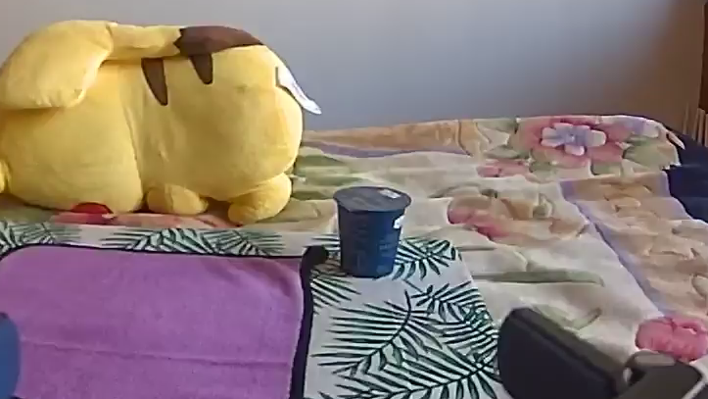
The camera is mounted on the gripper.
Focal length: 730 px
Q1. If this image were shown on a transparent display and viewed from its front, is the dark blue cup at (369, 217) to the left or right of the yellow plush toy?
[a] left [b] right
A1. b

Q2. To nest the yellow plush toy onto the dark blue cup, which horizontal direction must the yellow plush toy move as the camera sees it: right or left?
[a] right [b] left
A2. a

